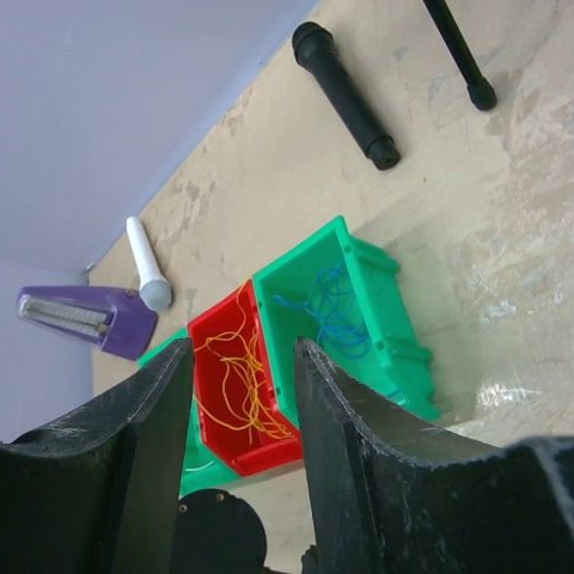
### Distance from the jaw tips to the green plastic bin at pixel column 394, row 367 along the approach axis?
4.0in

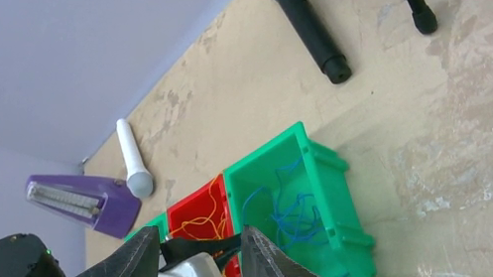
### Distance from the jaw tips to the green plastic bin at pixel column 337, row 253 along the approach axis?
3.8in

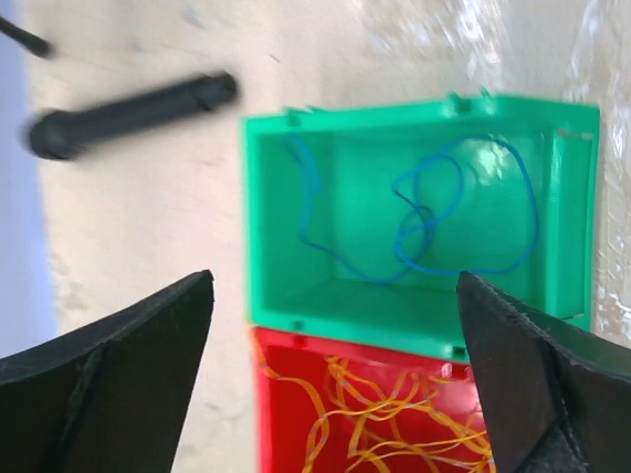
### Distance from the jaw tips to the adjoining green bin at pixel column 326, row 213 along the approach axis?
4.7in

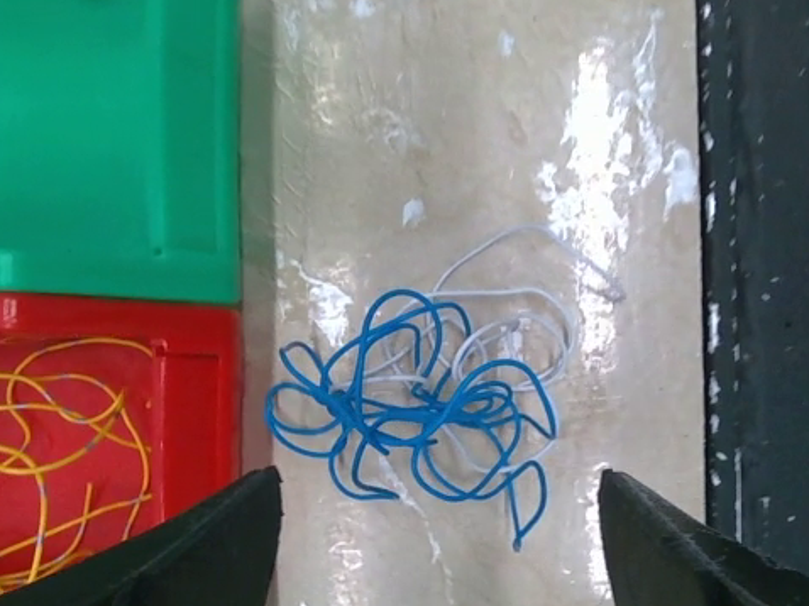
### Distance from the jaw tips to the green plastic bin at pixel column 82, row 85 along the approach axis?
6.2in

